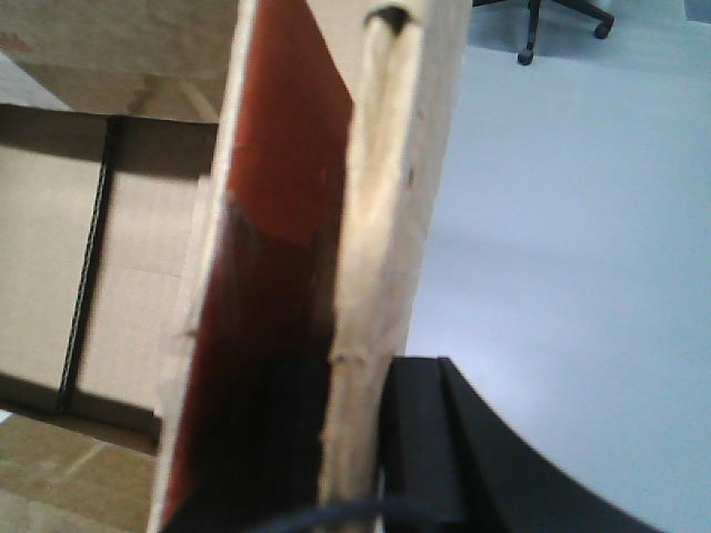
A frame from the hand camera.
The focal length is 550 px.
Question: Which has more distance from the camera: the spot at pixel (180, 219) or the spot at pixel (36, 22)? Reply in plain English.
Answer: Between the spot at pixel (36, 22) and the spot at pixel (180, 219), the more distant from the lens is the spot at pixel (180, 219).

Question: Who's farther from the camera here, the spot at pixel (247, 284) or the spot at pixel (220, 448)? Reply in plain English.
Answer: Checking the spot at pixel (247, 284) against the spot at pixel (220, 448), the farther from the camera turns out to be the spot at pixel (247, 284).

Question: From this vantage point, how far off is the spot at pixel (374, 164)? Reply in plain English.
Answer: The spot at pixel (374, 164) sits 89 millimetres from the camera.

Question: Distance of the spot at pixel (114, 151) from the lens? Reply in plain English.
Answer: Seen from the camera, the spot at pixel (114, 151) lies at a depth of 303 millimetres.

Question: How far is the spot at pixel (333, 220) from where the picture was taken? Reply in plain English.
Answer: The distance between the lens and the spot at pixel (333, 220) is 204 millimetres.

